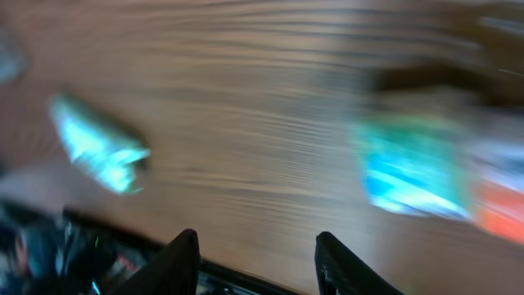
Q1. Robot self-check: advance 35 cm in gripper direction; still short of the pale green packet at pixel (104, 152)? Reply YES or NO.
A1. NO

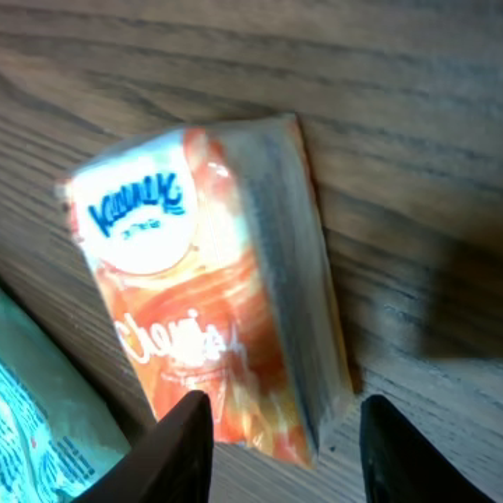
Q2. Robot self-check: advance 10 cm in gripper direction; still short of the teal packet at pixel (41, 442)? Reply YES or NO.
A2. NO

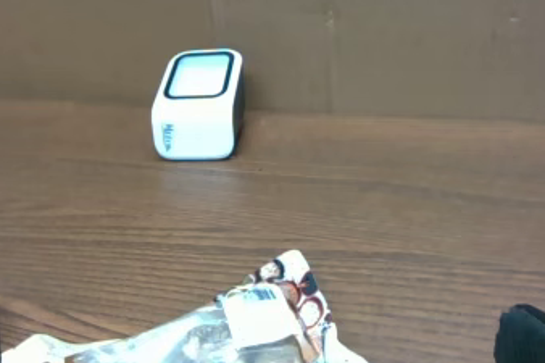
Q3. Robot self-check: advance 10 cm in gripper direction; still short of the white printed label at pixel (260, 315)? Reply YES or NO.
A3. YES

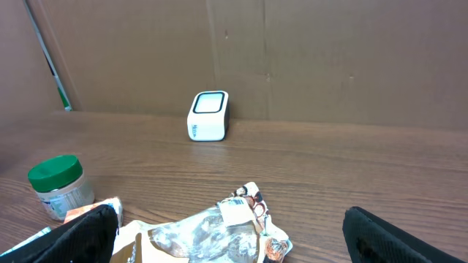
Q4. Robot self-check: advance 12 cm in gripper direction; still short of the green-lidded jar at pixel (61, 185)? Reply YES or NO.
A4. YES

